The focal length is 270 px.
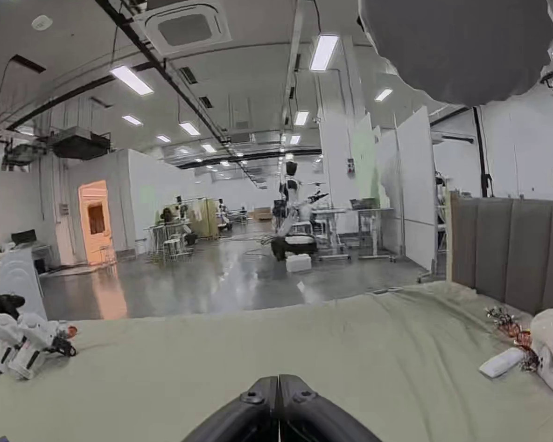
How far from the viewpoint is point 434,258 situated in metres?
2.39

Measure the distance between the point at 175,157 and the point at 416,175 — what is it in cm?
688.1

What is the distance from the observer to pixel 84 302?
2.99 meters

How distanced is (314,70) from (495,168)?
5.89 metres

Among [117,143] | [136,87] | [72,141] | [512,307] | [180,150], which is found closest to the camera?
[512,307]

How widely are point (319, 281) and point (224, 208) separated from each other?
4808 millimetres

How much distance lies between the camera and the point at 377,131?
3.91m

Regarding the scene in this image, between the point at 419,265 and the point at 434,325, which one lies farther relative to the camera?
the point at 419,265

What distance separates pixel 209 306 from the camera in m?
2.51

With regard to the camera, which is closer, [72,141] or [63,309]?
[63,309]

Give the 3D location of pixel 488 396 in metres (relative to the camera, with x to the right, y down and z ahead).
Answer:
(0.399, 0.308, 0.308)

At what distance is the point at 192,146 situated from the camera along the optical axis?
764.6cm

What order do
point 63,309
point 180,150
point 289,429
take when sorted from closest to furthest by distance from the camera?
point 289,429 < point 63,309 < point 180,150

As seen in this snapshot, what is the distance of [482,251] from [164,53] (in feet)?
13.69

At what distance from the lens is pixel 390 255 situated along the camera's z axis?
139.26 inches

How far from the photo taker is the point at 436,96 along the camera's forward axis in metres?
0.98

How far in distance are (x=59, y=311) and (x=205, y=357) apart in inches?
135.74

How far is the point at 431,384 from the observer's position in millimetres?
393

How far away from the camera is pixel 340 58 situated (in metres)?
5.71

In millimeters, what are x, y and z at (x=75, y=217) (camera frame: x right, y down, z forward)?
(-5576, -319, 6064)

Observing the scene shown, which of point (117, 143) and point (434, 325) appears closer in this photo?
point (434, 325)

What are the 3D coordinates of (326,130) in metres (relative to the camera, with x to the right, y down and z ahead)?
(1.114, -2.087, 5.837)

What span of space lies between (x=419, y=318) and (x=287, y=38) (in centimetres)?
644.6
